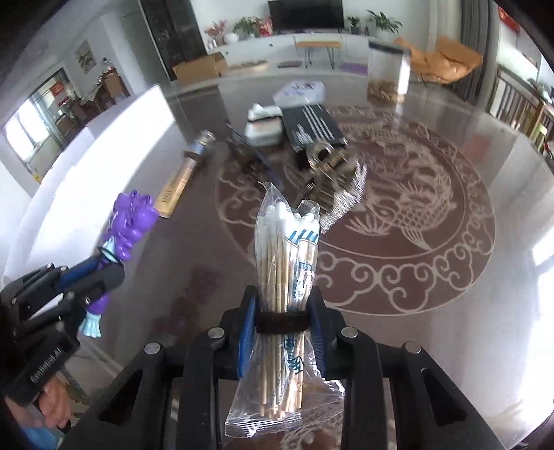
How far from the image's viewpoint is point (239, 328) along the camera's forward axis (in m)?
0.079

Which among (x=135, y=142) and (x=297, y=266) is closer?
(x=297, y=266)

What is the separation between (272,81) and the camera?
1.330ft

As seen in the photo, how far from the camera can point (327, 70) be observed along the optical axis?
1677 mm

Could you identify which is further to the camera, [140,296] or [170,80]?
[170,80]

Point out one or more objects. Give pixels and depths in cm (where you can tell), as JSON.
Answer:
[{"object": "glass table", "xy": [416, 294]}, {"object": "black box", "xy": [312, 128], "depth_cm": 21.4}, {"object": "wooden model", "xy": [332, 169], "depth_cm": 16.1}, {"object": "clear jar", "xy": [386, 74]}]

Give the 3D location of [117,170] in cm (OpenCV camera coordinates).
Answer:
(-25.9, -10.7, 25.5)

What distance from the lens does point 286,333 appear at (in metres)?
0.092

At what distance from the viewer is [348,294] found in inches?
6.15

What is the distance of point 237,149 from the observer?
0.256 metres

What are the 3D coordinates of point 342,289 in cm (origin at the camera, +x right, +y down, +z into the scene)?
(4.9, 4.1, 15.9)

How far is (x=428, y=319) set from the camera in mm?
132

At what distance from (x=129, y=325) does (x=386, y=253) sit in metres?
0.257

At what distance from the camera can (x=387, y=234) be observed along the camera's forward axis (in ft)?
0.577

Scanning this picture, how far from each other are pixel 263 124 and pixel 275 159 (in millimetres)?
65

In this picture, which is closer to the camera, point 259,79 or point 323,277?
point 323,277

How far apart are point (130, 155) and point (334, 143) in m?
0.321

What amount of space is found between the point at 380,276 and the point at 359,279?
18mm
